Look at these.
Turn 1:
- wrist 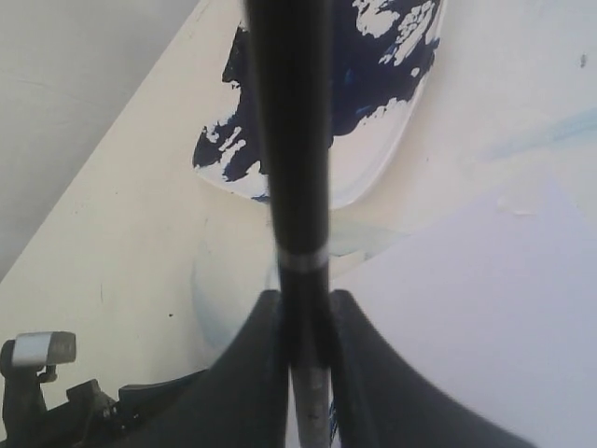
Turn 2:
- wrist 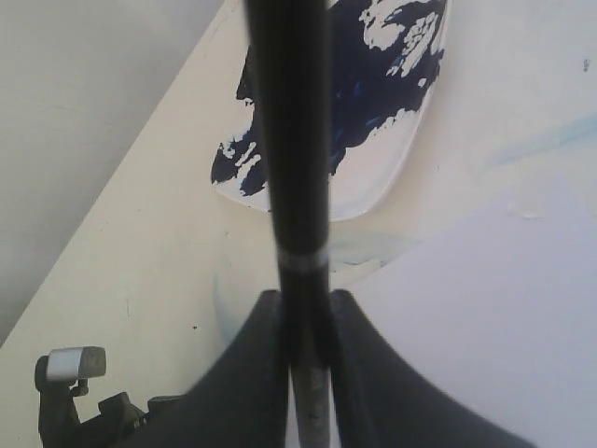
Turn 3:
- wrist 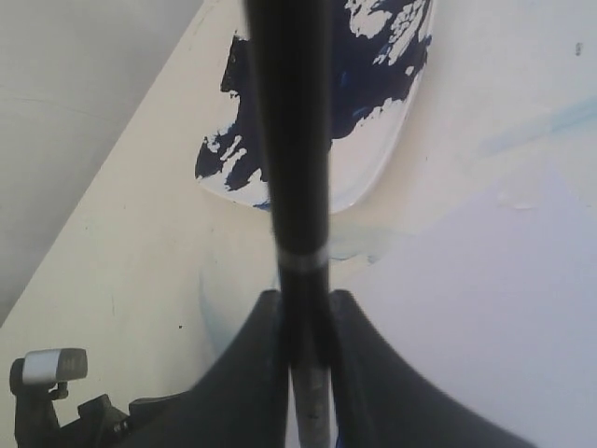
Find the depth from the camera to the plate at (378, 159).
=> 0.29 meters
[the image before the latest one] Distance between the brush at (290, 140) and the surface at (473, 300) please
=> 0.22 meters
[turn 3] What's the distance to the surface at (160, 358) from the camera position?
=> 0.46 meters
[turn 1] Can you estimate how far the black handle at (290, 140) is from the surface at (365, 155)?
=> 0.25 meters
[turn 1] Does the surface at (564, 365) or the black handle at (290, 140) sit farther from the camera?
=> the surface at (564, 365)
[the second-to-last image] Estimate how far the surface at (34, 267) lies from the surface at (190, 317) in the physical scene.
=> 0.70 meters
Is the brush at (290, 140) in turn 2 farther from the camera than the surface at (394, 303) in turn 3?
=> no
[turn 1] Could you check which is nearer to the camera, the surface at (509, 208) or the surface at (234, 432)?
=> the surface at (234, 432)
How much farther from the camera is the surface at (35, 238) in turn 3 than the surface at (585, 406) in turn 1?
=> 0.74 meters
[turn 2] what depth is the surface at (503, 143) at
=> 0.27 meters
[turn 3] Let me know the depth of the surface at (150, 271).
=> 0.53 meters
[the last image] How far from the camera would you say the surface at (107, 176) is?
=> 0.71 meters
